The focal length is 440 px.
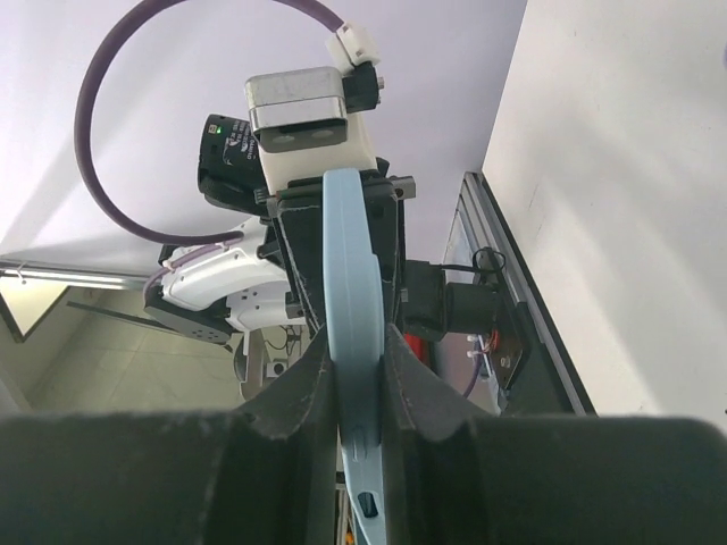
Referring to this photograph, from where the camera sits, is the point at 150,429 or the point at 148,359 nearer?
the point at 150,429

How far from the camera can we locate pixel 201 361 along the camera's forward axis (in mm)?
3152

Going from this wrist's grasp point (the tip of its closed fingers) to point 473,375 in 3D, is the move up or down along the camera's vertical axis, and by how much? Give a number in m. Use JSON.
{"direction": "down", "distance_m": 0.114}

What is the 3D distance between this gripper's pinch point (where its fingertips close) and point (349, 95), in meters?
0.108

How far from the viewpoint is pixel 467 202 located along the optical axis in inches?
29.42

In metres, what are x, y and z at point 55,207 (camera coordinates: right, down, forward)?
(-0.570, -0.131, 0.807)

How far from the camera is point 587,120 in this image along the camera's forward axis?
1.248ft

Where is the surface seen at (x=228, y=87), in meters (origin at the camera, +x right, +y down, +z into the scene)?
(-0.205, -0.288, 0.665)

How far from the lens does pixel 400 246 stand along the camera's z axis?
0.792 ft

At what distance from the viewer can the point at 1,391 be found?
2.291 metres

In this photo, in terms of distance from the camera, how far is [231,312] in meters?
0.527

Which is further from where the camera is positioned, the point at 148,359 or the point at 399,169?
the point at 148,359

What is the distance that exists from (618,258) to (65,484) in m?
0.358

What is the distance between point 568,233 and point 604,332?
0.106 meters

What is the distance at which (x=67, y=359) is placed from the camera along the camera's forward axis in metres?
3.159

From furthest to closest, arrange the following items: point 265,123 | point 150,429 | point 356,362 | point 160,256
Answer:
1. point 160,256
2. point 265,123
3. point 356,362
4. point 150,429

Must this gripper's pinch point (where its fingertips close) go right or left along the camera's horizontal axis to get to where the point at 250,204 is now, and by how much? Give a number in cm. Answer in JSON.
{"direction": "left", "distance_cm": 7.8}

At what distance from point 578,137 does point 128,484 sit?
441mm

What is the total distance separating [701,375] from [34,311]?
3620 mm

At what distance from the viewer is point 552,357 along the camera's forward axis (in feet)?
1.347

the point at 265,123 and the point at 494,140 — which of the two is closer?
the point at 265,123

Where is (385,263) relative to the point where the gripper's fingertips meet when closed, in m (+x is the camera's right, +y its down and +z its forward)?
(0.012, -0.025, 0.078)

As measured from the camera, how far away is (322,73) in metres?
0.189

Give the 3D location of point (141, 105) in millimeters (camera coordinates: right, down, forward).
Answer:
(-346, -269, 681)

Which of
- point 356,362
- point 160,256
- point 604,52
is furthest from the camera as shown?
point 160,256

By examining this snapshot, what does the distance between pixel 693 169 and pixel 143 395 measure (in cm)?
327.3

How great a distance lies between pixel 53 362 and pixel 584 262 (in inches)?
146.54
